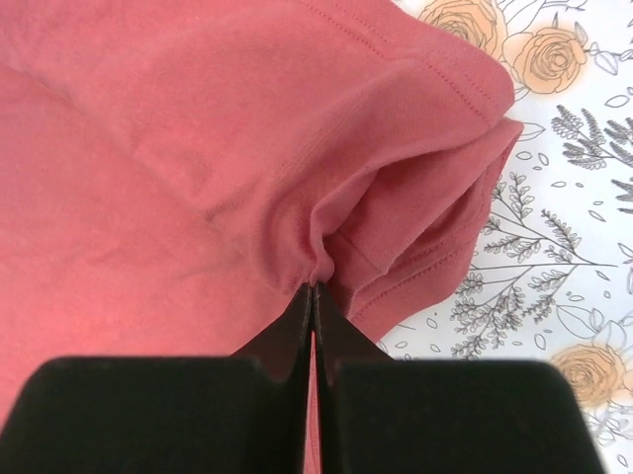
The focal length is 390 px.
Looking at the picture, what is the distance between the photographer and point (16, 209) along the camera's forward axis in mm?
219

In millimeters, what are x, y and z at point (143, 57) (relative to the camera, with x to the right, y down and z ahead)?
(-71, -76, 159)

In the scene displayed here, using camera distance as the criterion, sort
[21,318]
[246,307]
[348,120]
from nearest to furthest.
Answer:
1. [348,120]
2. [246,307]
3. [21,318]

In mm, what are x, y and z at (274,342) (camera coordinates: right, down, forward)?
(-10, 23, 88)

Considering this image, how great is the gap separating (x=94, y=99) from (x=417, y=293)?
0.556 feet

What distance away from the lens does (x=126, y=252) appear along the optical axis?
0.710 feet

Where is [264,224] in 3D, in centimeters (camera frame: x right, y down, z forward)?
(-1.9, -0.6, 14.5)

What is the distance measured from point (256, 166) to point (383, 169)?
4.8cm

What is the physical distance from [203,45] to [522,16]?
13.3 centimetres

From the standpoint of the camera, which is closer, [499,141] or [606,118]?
[499,141]

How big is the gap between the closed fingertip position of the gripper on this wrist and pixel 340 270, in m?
0.014

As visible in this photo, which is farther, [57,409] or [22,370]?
[22,370]

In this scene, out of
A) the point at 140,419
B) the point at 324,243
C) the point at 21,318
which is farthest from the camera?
the point at 21,318

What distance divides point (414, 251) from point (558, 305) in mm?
90

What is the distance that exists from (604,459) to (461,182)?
19.6 centimetres

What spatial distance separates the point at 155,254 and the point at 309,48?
13.5 cm

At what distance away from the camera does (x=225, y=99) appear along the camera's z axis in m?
0.151

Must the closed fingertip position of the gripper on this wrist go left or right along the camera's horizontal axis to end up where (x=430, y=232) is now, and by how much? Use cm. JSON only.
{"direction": "right", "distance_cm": 4.9}

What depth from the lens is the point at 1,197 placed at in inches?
8.60

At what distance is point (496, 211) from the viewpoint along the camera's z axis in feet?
0.610

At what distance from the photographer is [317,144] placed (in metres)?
0.137

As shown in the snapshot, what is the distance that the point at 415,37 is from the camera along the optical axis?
0.459ft

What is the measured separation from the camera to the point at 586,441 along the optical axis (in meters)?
0.030

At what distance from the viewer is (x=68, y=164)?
20.7 cm

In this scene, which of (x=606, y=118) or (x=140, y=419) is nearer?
(x=140, y=419)

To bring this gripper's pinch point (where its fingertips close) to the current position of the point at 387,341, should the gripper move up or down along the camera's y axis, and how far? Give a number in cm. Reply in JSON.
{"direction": "down", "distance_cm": 3.6}

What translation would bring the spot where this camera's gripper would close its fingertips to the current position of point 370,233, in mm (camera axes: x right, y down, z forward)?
(22, -22, 2)
